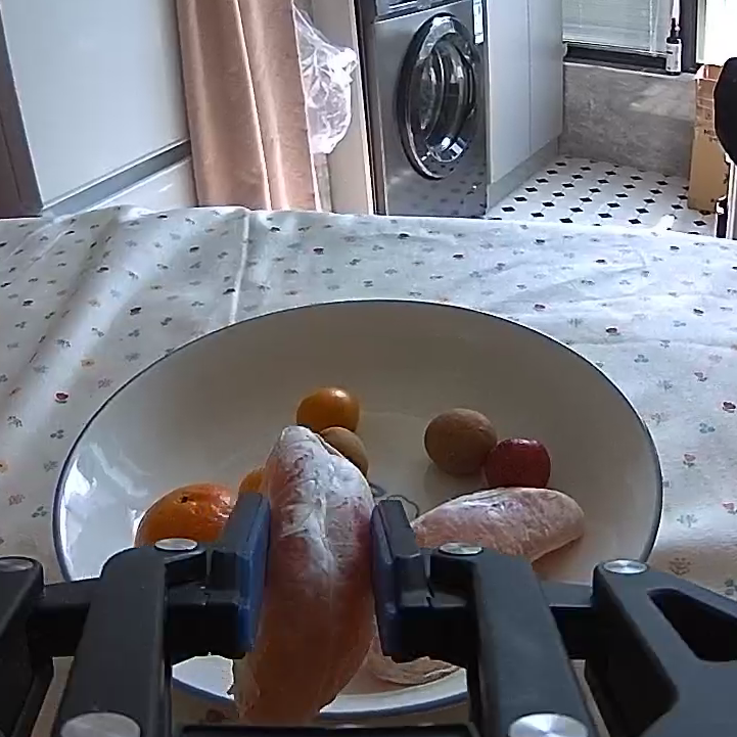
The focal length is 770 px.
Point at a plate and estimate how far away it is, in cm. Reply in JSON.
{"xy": [509, 330], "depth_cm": 31.4}
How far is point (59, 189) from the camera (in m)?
1.092
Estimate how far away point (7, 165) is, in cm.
105.5
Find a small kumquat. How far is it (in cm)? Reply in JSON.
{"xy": [327, 410], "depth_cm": 30.2}
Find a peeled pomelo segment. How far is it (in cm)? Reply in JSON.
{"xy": [315, 576], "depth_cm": 11.3}
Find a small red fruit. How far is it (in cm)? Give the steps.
Pixel: (516, 463)
Opposite edges: (485, 463), (550, 463)
Span in pixels = 550 - 485 = 65 px
Actual span: about 2.4 cm
Distance from the camera = focal length * actual span / span in pixels = 770 * 2.4 / 65 = 28.4 cm
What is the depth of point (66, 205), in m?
1.103
